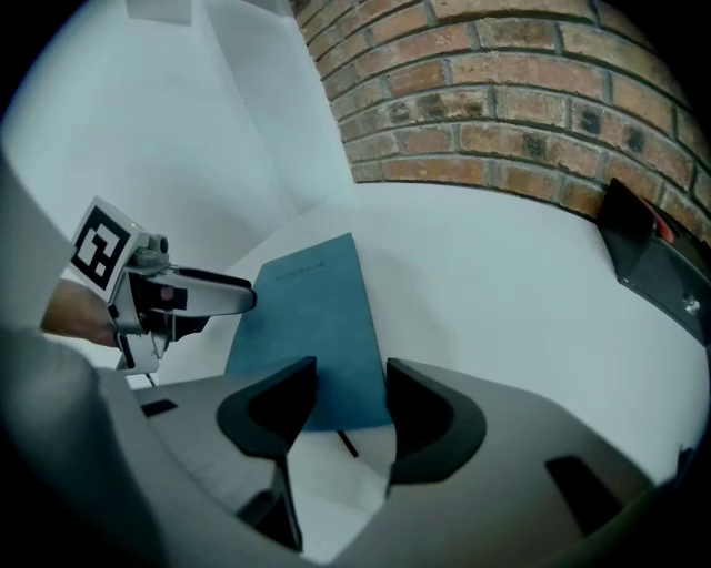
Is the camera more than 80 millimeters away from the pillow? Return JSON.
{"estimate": null}
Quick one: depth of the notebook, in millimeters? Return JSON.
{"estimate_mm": 129}
